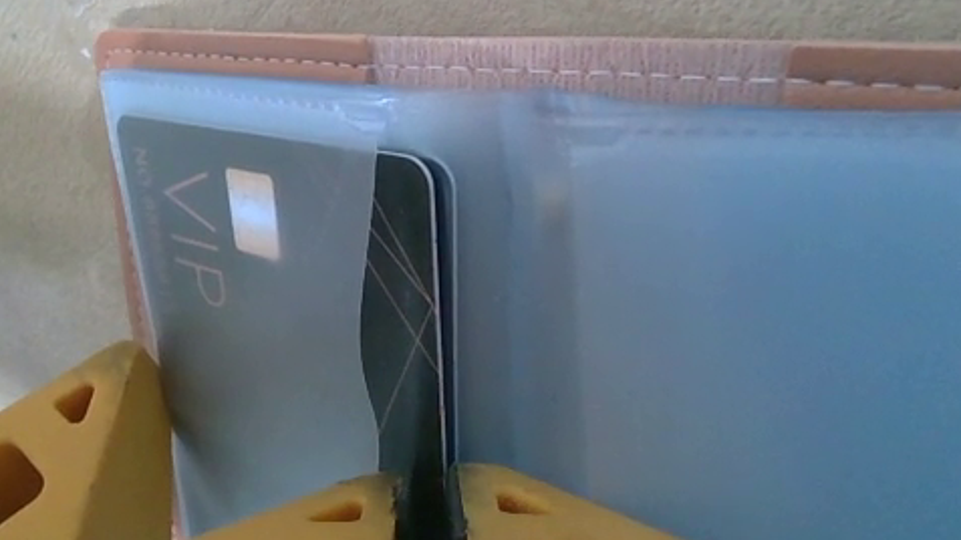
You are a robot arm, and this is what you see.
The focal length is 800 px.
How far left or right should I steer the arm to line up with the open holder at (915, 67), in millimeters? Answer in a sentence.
Relative to the jaws, the side-to-side position of the open holder at (915, 67) is 42 mm to the right.
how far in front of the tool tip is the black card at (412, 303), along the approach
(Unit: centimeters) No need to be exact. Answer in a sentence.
In the gripper's forward direction, the gap from the tips to the black card at (412, 303) measures 1 cm.
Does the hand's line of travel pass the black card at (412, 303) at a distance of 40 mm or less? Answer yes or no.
yes
